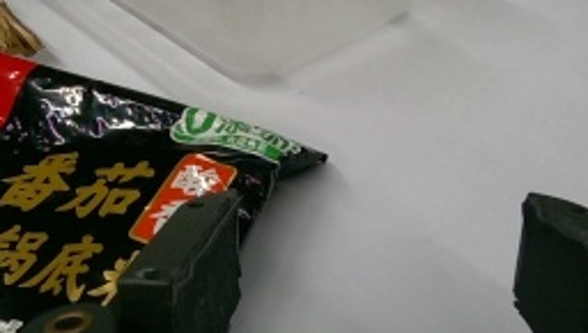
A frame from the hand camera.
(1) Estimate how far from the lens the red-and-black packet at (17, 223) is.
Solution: 14.2 centimeters
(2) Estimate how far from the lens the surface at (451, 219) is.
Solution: 17.6 centimeters
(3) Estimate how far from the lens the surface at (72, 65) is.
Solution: 24.5 centimeters
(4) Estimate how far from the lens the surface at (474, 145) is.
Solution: 20.7 centimeters
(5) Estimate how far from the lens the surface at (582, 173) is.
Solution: 19.5 centimeters
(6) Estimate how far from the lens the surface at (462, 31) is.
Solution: 28.2 centimeters
